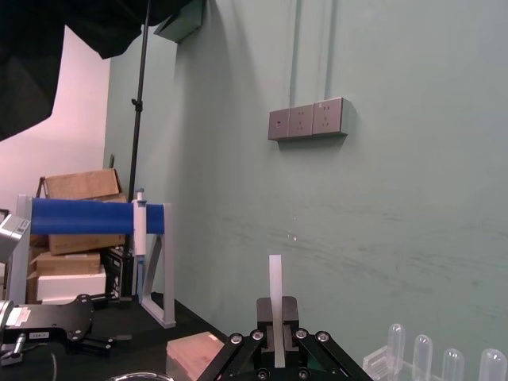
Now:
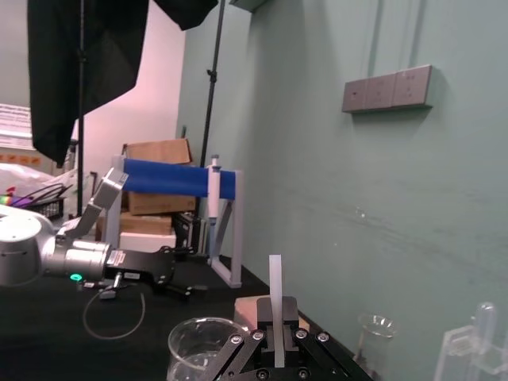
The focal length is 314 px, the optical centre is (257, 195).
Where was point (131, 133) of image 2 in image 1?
[50, 165]
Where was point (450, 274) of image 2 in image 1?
[375, 289]
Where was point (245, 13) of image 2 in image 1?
[171, 43]
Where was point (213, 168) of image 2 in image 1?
[139, 203]
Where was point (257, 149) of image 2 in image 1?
[189, 178]
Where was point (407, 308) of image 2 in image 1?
[342, 326]
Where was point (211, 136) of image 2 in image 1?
[141, 166]
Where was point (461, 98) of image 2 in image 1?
[370, 127]
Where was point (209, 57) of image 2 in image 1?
[134, 86]
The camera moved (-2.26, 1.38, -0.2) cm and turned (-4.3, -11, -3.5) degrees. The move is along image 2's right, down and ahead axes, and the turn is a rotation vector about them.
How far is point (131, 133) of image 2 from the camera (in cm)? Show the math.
Same point in image 1: (50, 165)
Lens distortion: small
Corrected for the turn = (50, 165) rotated by (4.3, 11, 3.5) degrees = (129, 135)
Parallax in x = 129 - 131 = -2 px, too small to triangulate
Estimated depth ≈ 248.2 cm
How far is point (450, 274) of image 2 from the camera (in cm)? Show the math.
Same point in image 1: (375, 289)
Lens distortion: small
Corrected for the turn = (375, 289) rotated by (4.3, 11, 3.5) degrees = (441, 281)
Parallax in x = 441 - 450 = -9 px, too small to triangulate
Estimated depth ≈ 66.6 cm
